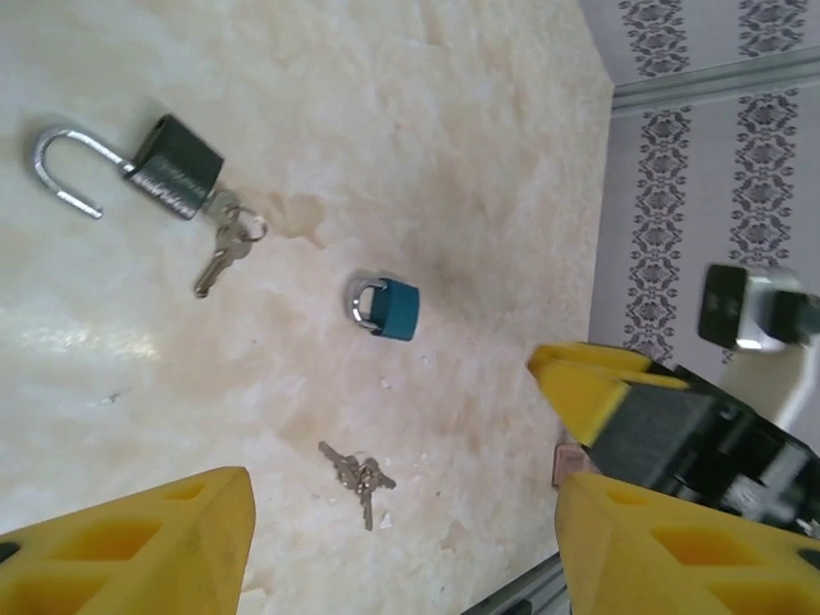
Query: Would you need to subtract from the key @ (221, 256)'s x-coordinate to reach the centre's x?
a. yes
b. no
Result: b
Query: When laying out callouts, which side of the key @ (221, 256), left or right, is farther from the gripper?
a. right
b. left
Result: b
